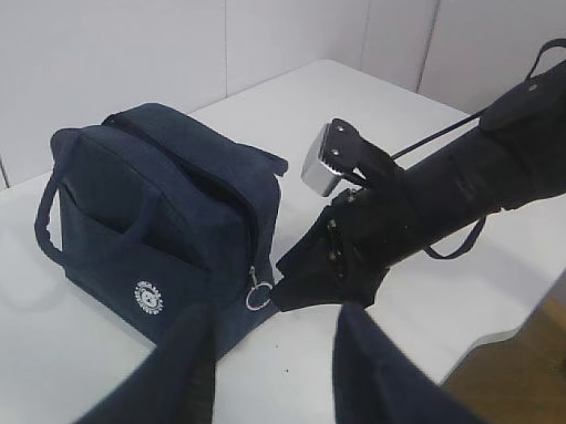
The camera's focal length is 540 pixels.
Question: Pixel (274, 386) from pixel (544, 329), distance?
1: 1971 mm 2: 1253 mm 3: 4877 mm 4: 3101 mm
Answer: 2

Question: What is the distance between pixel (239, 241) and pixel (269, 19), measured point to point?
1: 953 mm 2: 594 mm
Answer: 2

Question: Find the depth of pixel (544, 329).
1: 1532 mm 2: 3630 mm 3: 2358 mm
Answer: 1

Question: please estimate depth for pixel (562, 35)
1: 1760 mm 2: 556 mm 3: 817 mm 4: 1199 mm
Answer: 4

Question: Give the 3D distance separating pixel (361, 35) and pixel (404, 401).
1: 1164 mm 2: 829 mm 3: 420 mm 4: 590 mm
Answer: 1

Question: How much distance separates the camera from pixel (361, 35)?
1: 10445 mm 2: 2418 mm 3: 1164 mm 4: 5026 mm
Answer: 3

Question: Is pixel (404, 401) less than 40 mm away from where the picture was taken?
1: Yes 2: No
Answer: 2

